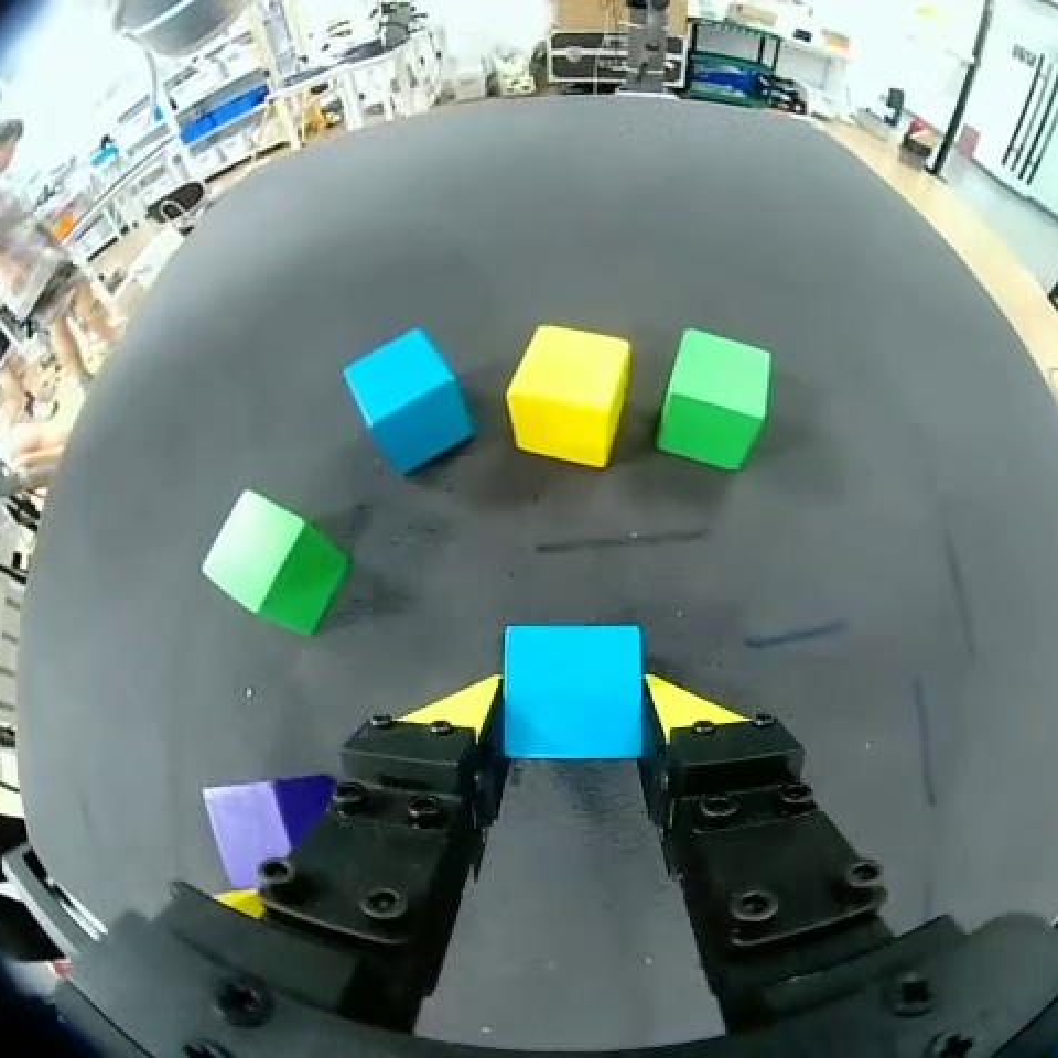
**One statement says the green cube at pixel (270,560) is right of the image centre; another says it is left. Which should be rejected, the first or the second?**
The first

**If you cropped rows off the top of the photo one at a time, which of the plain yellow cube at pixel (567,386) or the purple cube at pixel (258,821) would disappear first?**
The plain yellow cube

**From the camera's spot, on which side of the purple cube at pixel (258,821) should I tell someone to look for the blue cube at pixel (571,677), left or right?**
Right

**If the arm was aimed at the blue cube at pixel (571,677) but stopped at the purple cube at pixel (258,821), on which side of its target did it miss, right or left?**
Left

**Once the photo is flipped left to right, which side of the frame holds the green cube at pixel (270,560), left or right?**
Right

